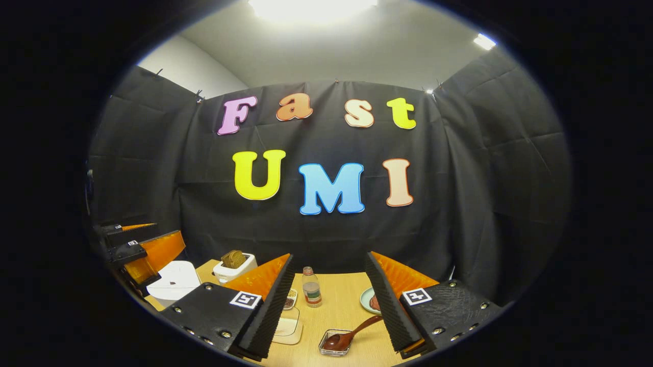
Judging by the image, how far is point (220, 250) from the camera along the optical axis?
2.602ft

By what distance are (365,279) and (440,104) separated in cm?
134.7

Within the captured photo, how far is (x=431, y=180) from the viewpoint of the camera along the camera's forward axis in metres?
0.83

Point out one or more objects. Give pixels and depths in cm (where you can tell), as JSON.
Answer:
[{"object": "plate", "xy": [365, 301], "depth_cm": 44.4}, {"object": "small bottle", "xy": [309, 288], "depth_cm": 43.2}, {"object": "table", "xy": [339, 300], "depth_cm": 47.7}, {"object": "white toaster", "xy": [235, 274]}, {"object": "small clear square holder", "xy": [331, 344]}]

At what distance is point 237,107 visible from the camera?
0.87 meters

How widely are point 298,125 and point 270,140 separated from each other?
195 millimetres

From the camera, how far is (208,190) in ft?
2.69

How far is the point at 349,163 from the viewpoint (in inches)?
34.15

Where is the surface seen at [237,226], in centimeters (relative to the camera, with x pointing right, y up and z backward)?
(-51.6, -26.1, -81.8)

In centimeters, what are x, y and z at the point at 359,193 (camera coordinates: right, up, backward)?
(16.4, -4.1, -84.6)

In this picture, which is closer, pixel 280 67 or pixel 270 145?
pixel 270 145

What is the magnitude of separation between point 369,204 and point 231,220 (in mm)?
788

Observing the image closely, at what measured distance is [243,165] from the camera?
0.85 meters

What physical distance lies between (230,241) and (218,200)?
0.29 metres

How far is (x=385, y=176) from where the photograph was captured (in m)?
0.85

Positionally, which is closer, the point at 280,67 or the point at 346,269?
the point at 346,269

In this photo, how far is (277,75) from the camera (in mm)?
2009
